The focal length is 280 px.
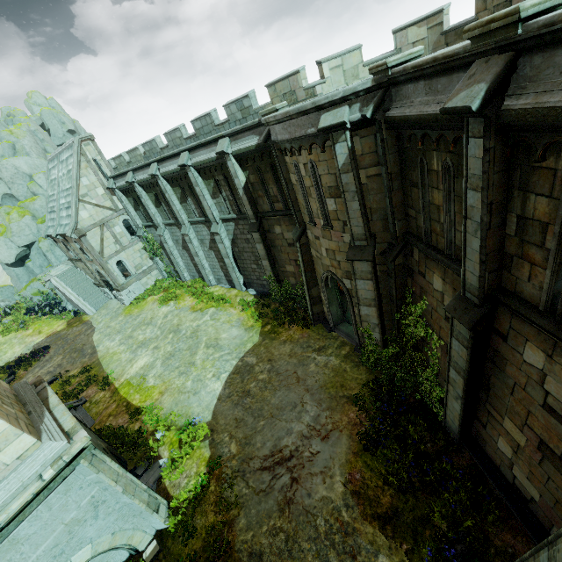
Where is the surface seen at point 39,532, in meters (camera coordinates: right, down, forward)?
(-5.94, 6.18, 6.90)

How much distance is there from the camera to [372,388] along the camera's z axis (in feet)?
37.1

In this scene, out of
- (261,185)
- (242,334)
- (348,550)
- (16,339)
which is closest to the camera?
(348,550)

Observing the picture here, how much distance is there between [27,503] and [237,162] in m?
14.7

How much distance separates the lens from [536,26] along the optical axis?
3.49 metres

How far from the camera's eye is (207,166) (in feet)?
54.2

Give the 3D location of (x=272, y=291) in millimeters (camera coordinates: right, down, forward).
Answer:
(-542, 714, 18266)

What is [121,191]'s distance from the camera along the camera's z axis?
24188 millimetres

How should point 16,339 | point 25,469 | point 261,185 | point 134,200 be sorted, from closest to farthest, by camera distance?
point 25,469, point 261,185, point 134,200, point 16,339

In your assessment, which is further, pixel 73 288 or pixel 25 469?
pixel 73 288

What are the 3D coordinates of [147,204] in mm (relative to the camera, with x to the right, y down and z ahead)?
(-10641, -6105, 22328)

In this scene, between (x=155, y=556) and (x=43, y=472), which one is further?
(x=155, y=556)

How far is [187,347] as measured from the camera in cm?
1722

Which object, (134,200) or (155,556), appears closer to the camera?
(155,556)

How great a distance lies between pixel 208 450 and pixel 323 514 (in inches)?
196

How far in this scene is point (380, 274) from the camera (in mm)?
10570

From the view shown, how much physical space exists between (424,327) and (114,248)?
82.7ft

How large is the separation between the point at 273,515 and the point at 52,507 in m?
6.11

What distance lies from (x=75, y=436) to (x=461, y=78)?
11754mm

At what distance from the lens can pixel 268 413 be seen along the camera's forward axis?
12.2 meters

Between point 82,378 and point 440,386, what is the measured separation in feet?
69.2

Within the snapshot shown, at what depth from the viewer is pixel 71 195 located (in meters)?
22.4

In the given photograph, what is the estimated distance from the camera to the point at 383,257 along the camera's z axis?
400 inches
